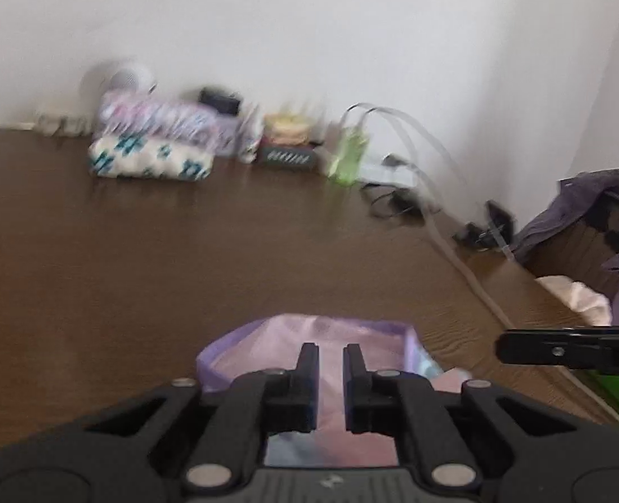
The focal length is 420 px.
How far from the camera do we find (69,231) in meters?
0.345

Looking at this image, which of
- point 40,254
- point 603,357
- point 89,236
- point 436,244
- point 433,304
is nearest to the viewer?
point 603,357

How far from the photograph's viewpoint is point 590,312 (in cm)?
66.4

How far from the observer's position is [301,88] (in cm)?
74.9

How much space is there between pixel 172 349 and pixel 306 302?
131 mm

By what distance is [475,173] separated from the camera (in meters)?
1.038

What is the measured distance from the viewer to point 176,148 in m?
0.491

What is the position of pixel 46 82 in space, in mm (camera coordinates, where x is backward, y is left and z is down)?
(-549, 438, -277)

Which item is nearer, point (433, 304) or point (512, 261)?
point (433, 304)

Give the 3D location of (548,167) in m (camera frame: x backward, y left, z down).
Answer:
(-1.154, -0.756, -0.271)

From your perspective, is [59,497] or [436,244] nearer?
[59,497]

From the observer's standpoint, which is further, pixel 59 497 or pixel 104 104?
pixel 104 104

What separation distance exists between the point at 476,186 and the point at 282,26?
679 millimetres

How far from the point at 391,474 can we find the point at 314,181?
0.639 metres

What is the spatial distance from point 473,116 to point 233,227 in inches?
29.83

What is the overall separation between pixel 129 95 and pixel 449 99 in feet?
2.335

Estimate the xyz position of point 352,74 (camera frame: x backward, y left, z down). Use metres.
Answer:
(-0.770, -0.082, -0.350)

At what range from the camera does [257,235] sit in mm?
445

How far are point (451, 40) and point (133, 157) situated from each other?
722 mm

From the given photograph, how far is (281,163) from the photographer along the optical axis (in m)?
0.694

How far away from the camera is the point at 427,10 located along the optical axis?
2.459ft

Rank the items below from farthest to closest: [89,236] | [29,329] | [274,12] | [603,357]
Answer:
[274,12]
[89,236]
[29,329]
[603,357]

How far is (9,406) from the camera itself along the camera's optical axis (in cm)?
17.4
